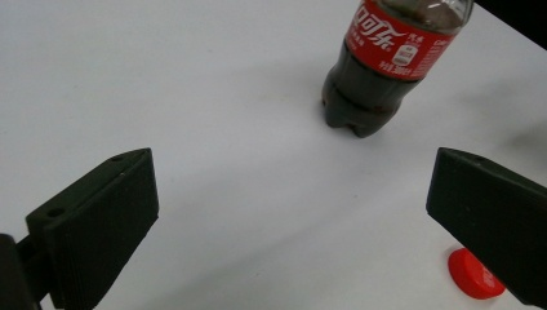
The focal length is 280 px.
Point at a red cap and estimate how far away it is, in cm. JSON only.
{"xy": [475, 280], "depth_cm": 17.0}
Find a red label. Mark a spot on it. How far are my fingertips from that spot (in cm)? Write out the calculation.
Where the fingertips would meet: at (298, 160), depth ≈ 11.2 cm
Red label: at (395, 48), depth ≈ 16.7 cm
Ahead = object depth - fingertip depth = 16.7 - 11.2 = 5.5 cm
Right of the fingertips ≈ 6.3 cm
Down from the fingertips ≈ -6.6 cm
Distance = sqrt(ahead^2 + right^2 + down^2) = sqrt(5.5^2 + 6.3^2 + (-6.6)^2) = 10.7 cm
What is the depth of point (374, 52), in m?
0.174
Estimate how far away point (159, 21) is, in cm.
27.1
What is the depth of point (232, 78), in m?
0.245
